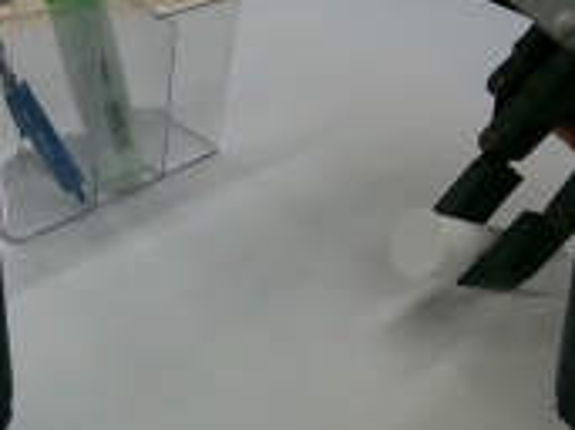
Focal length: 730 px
Prompt: Looking at this photo, what's the depth of point x=482, y=21 in centimeters? Number only.
Response: 60.4

Prompt: Compare the depth of point x=213, y=223 and point x=45, y=149. Which is farther?
Response: point x=213, y=223

Prompt: Is it point x=428, y=293 or point x=526, y=253 that's farther from the camera?
Response: point x=428, y=293

Prompt: From the camera, how far is point x=156, y=267 in centimeters? Number only.
Response: 30.4

Prompt: Point x=156, y=317 is how far from the camera in centimeters? Number only.
Response: 28.1

